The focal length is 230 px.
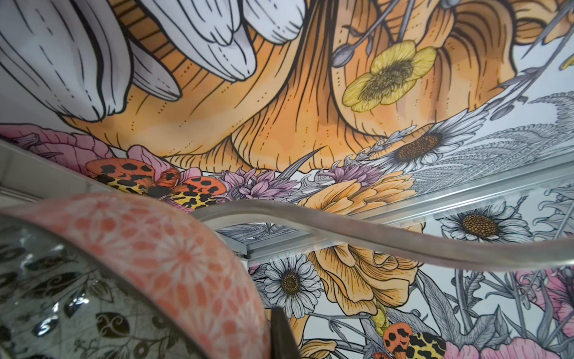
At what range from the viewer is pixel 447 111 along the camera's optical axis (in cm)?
25.1

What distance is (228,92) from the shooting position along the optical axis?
0.159 meters

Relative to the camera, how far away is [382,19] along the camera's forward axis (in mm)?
147

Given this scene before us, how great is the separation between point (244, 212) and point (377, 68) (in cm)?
13.5

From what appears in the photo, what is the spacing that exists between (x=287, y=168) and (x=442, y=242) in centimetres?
17.8

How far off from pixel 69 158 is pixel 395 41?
0.834 ft

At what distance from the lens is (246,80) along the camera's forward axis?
0.154 meters

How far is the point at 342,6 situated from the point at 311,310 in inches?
18.69

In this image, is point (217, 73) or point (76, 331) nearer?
point (76, 331)

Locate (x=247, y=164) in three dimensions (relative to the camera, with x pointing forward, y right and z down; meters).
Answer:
(0.241, -0.043, -0.014)

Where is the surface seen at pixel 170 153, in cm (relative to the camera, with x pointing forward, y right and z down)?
(19.7, -10.4, -2.1)

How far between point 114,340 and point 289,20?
18.0cm

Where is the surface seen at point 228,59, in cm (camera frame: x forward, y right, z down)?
(13.9, -3.6, -6.7)

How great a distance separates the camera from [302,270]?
0.503m

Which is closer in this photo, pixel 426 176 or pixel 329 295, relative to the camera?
pixel 426 176

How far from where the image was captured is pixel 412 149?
0.995 ft

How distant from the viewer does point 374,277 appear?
0.469 metres

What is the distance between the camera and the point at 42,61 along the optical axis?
11.1 centimetres

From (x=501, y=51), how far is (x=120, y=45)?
0.858ft

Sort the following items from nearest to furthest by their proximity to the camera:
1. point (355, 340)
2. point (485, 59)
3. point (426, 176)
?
point (485, 59) → point (426, 176) → point (355, 340)

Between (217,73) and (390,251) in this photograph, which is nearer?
(390,251)

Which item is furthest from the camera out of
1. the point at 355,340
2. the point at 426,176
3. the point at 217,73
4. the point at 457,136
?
the point at 355,340

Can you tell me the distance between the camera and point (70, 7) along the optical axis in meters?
0.097
